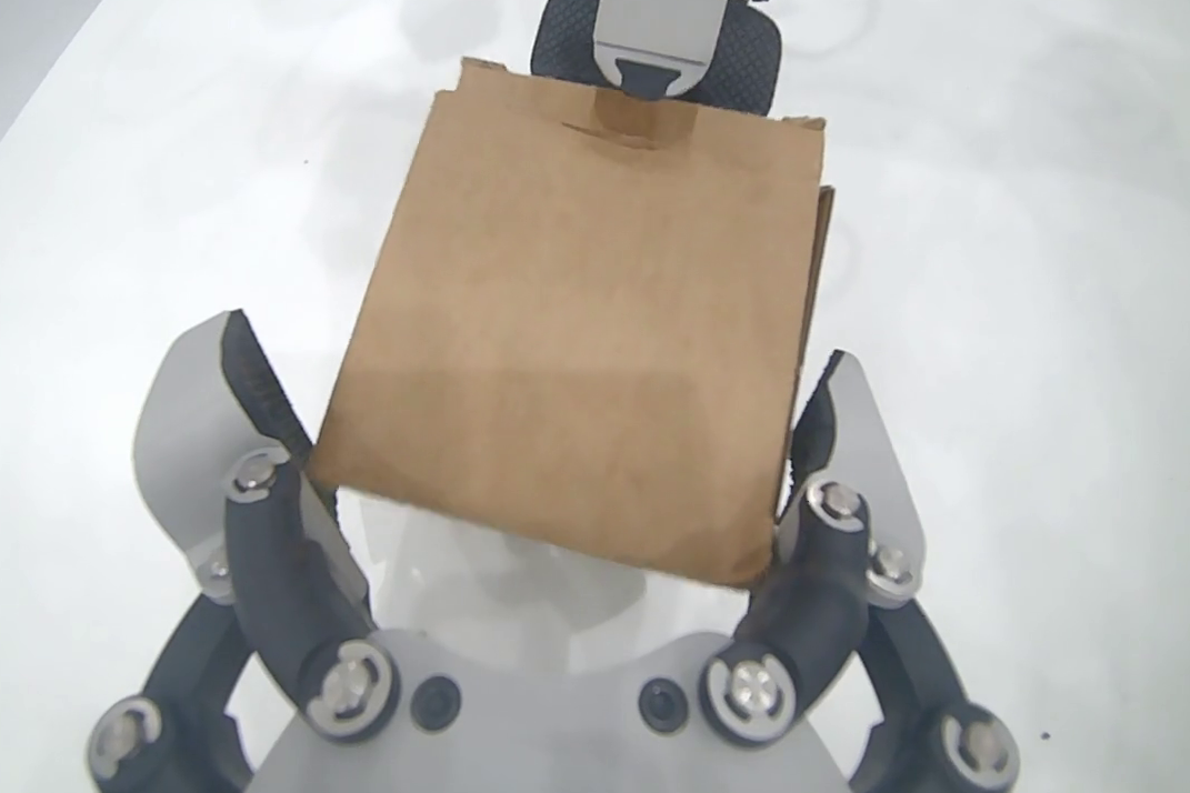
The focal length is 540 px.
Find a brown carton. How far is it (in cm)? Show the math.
Position in the image: (575, 355)
Edges: (370, 283), (801, 357)
Apparent size = √((801 - 370)² + (357 - 283)²) = 437 px
Actual size ≈ 8.7 cm
Depth = focal length · actual size / apparent size = 540 · 8.7 / 437 = 10.8 cm
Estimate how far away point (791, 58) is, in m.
0.227
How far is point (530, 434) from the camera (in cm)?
9.6
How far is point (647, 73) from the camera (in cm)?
8.9
